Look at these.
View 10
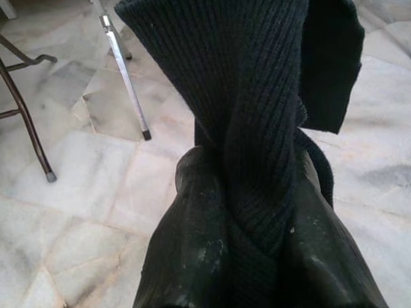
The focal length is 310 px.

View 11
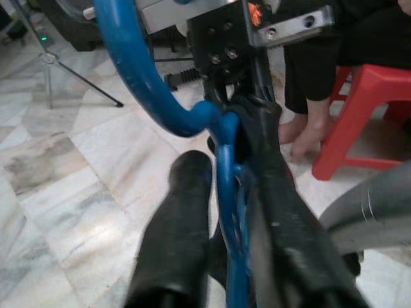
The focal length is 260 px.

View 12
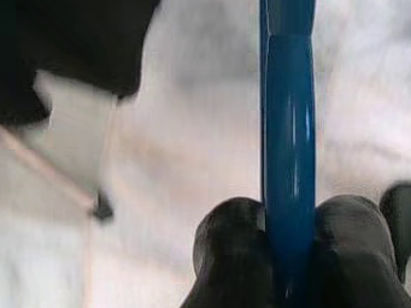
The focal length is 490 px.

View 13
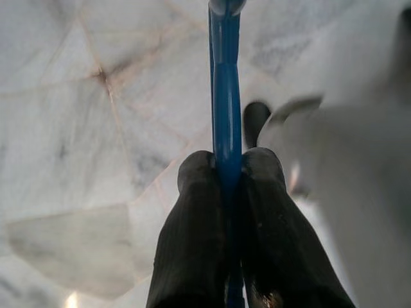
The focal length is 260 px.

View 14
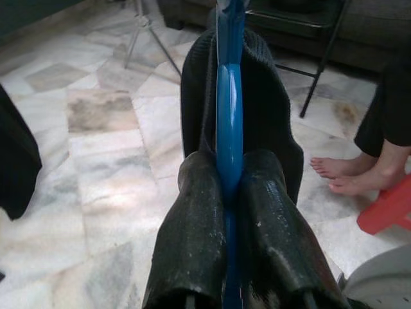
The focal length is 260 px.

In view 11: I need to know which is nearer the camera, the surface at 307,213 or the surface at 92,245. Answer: surface at 307,213
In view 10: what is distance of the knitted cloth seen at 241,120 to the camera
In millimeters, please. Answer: 61
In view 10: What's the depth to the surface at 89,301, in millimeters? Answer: 761
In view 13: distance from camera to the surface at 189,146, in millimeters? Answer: 618
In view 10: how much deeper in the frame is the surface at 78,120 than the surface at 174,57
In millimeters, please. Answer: 1013
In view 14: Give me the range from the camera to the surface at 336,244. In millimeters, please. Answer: 841
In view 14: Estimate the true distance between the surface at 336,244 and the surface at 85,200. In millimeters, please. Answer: 869
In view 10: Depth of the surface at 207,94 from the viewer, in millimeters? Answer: 72
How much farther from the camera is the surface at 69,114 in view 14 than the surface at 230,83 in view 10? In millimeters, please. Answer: 1148
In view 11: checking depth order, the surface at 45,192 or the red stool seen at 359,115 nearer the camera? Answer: red stool seen at 359,115
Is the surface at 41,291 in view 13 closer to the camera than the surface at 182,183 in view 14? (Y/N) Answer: N
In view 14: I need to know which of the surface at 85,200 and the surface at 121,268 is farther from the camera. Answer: surface at 85,200
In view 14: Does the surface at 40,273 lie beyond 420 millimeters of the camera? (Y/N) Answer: Y
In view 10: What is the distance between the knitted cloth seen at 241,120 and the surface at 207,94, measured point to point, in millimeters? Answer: 15
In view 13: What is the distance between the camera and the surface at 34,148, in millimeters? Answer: 627
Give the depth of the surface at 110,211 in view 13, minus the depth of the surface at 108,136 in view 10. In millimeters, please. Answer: -369
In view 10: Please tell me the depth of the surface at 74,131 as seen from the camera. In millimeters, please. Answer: 1056
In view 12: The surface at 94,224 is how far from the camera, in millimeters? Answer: 653
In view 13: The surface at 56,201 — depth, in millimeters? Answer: 665
